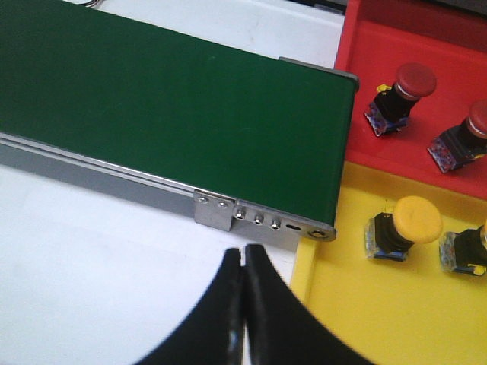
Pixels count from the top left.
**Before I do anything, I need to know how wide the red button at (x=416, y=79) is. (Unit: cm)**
It measures about 3.6 centimeters.

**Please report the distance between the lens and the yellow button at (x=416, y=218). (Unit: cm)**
Approximately 28.4 centimeters.

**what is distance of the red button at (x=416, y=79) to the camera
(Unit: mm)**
Around 344 millimeters.

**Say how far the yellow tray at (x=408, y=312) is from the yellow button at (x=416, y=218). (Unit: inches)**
Looks like 3.7 inches.

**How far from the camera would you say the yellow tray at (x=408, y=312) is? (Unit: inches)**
Looks like 12.7 inches.

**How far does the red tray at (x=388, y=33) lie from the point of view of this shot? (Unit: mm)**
The depth is 479 millimeters.

